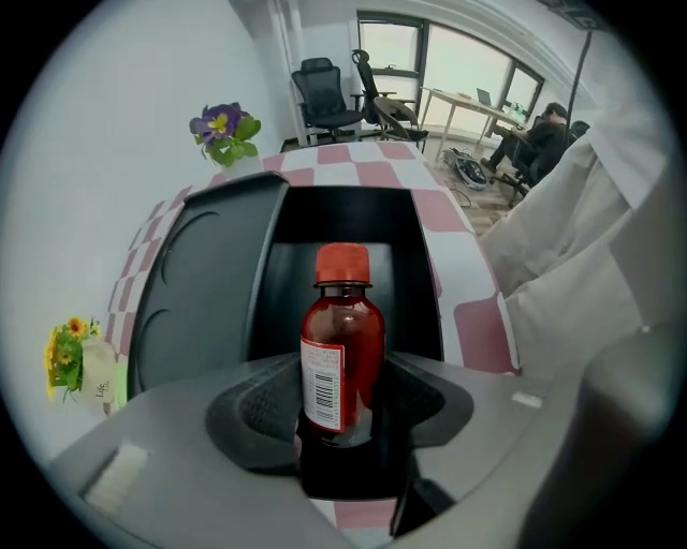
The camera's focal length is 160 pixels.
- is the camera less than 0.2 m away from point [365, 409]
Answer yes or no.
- Yes.
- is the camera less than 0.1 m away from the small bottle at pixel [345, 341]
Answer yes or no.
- Yes.
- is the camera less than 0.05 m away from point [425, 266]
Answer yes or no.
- No.
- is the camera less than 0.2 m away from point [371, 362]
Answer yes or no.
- Yes.
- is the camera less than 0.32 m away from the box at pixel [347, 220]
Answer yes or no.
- Yes.
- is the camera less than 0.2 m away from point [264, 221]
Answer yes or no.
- Yes.
